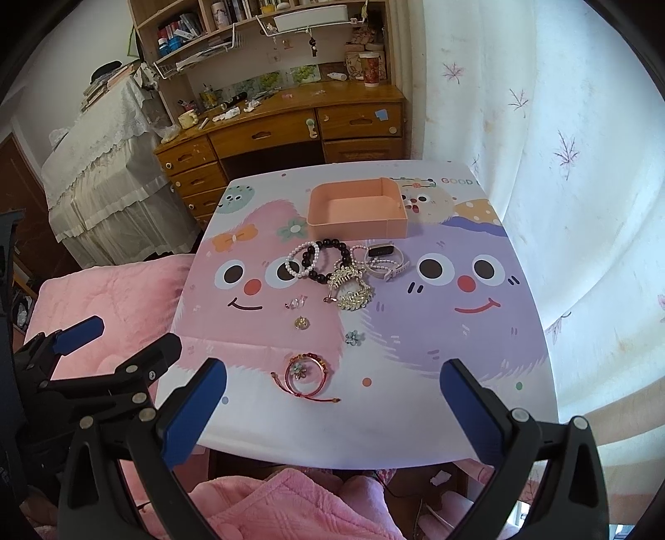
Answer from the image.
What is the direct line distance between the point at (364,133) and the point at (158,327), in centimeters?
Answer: 101.0 cm.
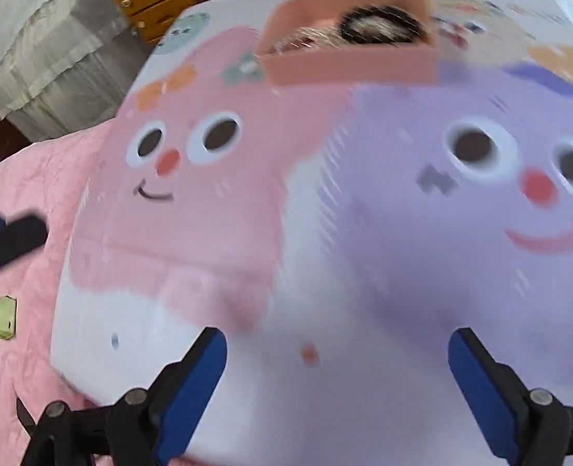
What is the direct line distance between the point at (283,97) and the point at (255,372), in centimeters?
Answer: 25.9 cm.
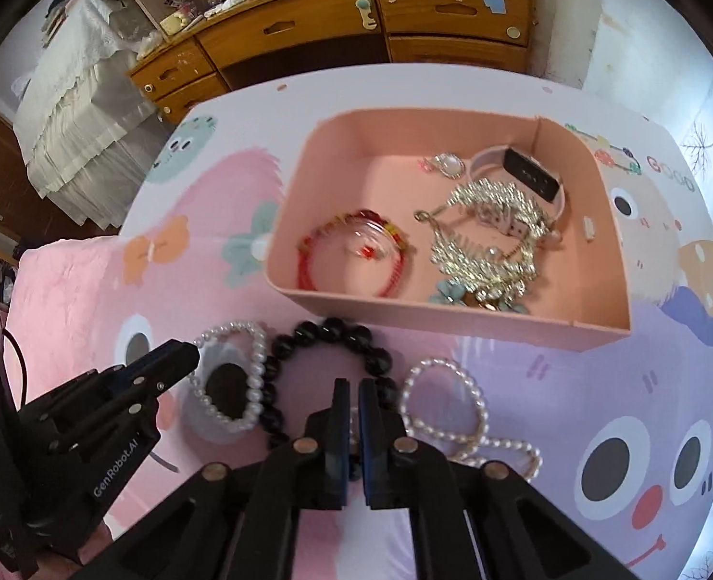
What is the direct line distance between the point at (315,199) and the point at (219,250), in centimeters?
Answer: 9.2 cm.
